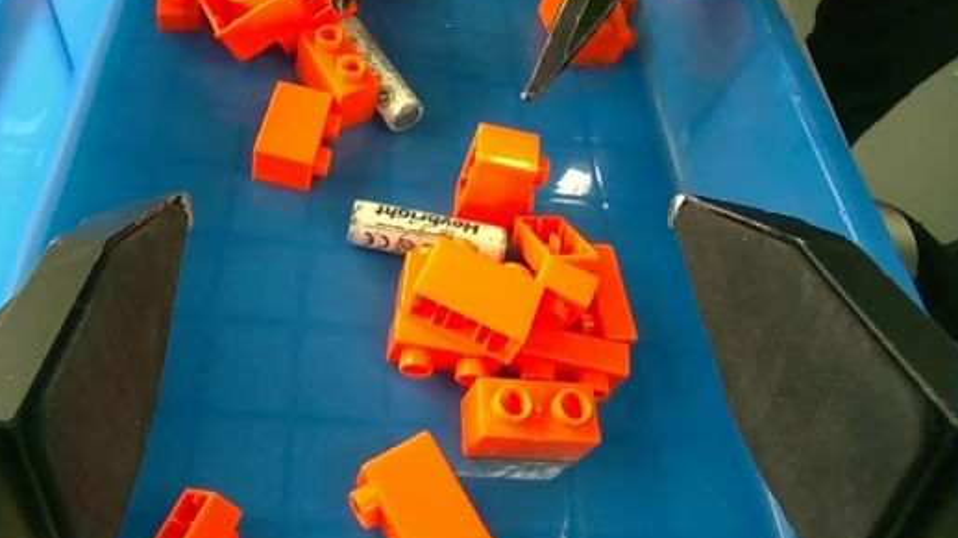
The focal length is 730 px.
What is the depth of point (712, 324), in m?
0.095
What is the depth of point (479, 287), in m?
0.180
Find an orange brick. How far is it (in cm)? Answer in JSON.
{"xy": [405, 494], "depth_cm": 16.3}
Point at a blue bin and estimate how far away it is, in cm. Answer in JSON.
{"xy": [58, 115], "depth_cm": 21.4}
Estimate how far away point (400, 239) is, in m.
0.205
